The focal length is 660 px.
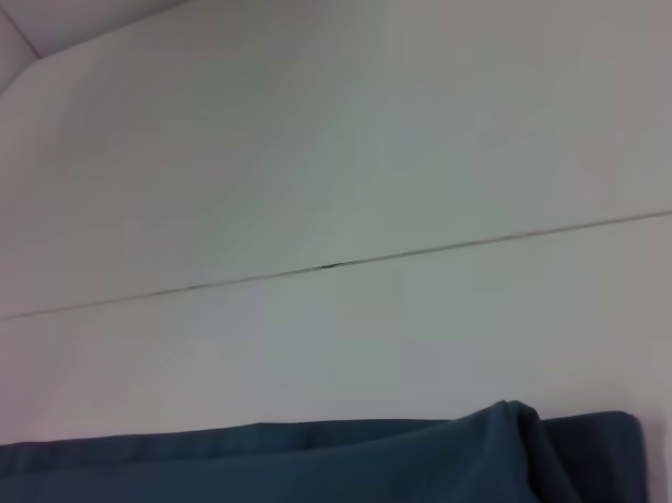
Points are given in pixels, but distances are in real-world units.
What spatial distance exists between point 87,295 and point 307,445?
0.273m

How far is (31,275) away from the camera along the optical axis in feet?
1.924

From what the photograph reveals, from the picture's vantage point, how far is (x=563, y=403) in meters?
0.284

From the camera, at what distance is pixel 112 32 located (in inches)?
41.51

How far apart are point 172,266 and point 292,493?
0.775ft

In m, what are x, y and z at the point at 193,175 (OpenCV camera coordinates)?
(-0.126, -0.068, 0.589)

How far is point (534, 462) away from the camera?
0.867ft

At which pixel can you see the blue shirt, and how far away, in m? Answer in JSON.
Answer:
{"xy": [314, 471], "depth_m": 0.313}

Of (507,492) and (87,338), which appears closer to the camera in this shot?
(507,492)

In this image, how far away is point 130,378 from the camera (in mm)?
424

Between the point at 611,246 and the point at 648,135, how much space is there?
3.36 inches

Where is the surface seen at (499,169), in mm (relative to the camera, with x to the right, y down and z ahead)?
(102, -51, 411)

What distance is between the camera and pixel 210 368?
398mm

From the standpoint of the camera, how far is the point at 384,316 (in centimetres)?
36.5

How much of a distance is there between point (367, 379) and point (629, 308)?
0.424 ft

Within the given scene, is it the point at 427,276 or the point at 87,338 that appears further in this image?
the point at 87,338

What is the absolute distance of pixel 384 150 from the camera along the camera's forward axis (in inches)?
19.02

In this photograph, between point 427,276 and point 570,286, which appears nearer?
point 570,286
